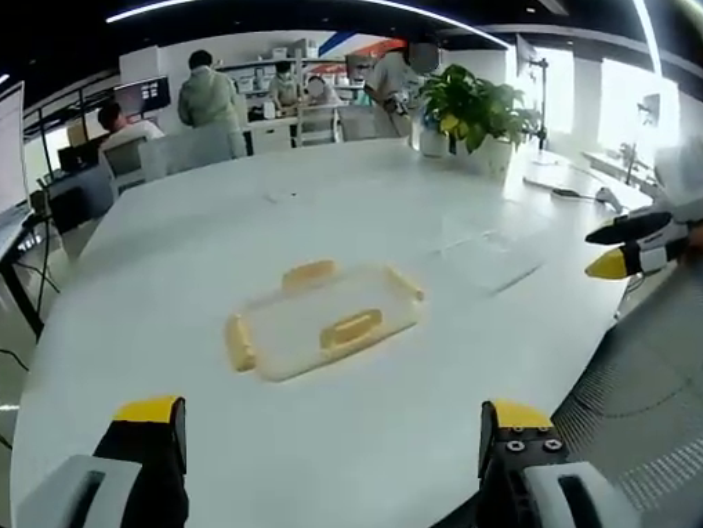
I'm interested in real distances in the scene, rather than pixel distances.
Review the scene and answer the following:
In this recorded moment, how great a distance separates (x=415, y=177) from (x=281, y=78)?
17.069ft

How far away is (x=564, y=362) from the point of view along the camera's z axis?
22.4 cm

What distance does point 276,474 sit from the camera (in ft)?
0.515

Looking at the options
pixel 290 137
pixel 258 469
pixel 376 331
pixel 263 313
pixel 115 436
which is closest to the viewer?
pixel 115 436

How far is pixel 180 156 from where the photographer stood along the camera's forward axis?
1173 millimetres

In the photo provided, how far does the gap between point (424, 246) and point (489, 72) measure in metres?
6.802

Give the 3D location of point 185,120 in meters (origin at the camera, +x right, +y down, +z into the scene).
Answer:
(-1.531, -1.348, 2.172)

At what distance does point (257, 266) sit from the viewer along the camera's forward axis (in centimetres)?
38.1

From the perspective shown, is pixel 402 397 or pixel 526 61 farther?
pixel 526 61

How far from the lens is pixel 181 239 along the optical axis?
462 millimetres

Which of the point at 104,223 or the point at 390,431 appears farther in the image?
the point at 104,223

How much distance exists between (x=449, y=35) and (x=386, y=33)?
4.877ft

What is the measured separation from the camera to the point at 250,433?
18.4cm

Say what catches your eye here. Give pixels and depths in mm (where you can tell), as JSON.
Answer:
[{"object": "white table", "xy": [355, 216], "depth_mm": 515}, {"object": "potted plant", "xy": [473, 109], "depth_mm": 692}, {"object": "clear plastic food container", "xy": [321, 321]}]

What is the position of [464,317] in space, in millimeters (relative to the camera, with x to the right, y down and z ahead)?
(121, 56, 291)

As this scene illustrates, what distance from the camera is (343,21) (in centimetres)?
431.8

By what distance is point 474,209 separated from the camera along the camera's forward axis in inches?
21.78

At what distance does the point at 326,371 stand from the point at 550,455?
200 mm
